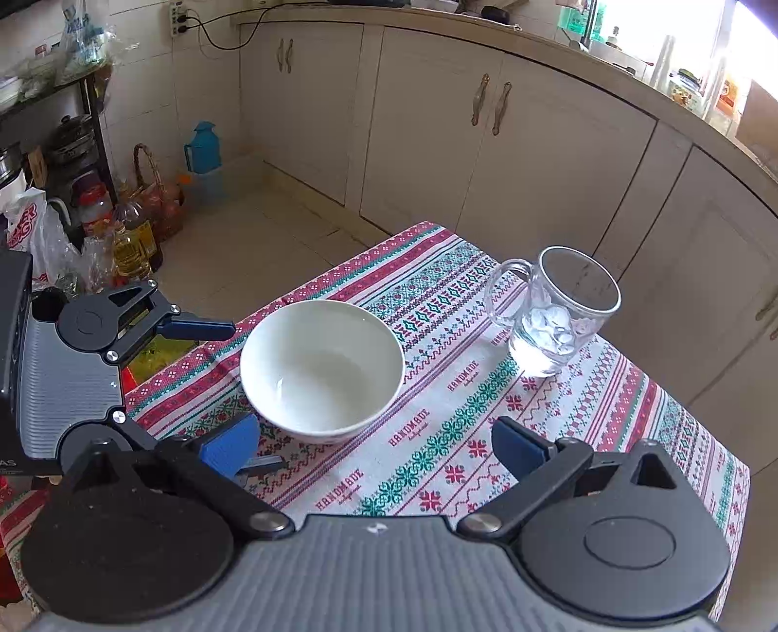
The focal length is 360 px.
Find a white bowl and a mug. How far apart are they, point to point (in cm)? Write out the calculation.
White bowl: at (322, 367), depth ≈ 28.6 cm
Mug: at (557, 290), depth ≈ 24.3 cm
Gap in the image plane ≈ 18.6 cm
Depth gap = 28.6 − 24.3 = 4.3 cm
Distance = √(gap in the image plane² + depth gap²) = √(18.6² + 4.3²) = 19.1 cm
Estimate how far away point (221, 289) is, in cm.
110.6
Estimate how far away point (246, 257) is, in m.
1.22
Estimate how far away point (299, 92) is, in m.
1.10
